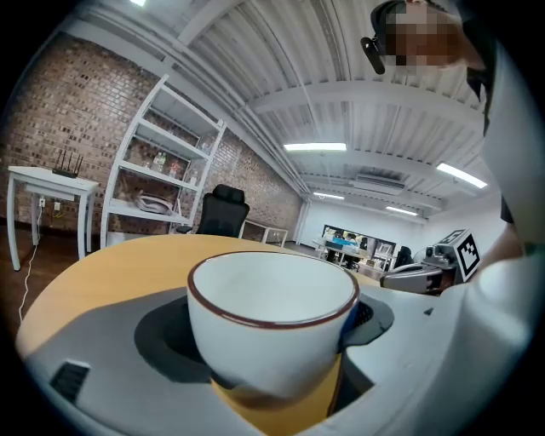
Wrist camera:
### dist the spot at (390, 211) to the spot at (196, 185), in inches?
244.4

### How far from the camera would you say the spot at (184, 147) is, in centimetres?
117.1

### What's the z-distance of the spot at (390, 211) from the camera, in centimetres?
395.0

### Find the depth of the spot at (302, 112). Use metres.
1.977

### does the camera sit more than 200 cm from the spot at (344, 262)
yes

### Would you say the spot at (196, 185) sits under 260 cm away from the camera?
yes

